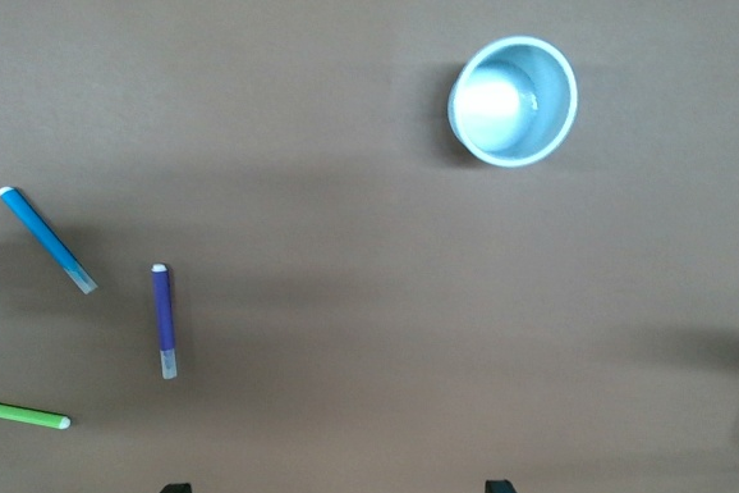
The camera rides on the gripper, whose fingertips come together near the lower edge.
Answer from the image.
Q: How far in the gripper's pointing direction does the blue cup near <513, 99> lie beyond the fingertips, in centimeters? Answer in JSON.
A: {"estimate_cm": 31}
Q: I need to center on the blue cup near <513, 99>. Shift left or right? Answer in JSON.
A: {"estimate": "right"}
